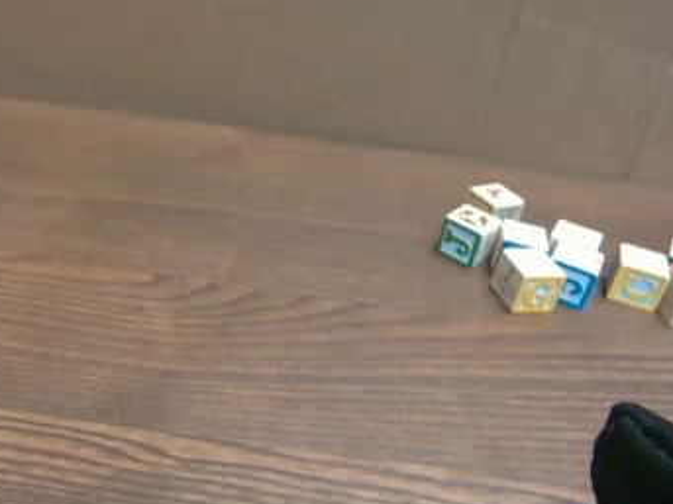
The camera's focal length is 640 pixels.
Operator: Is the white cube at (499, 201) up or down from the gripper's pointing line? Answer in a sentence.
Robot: Go down.
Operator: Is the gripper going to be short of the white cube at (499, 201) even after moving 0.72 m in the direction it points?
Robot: No.
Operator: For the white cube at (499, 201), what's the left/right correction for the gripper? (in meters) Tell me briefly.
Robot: About 0.182 m to the right.
